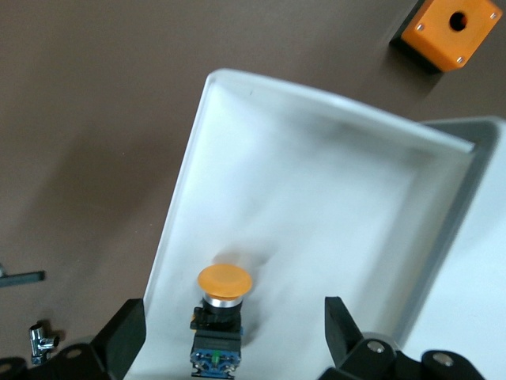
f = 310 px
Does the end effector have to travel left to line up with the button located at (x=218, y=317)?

Yes

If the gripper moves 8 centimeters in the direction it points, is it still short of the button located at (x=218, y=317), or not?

No

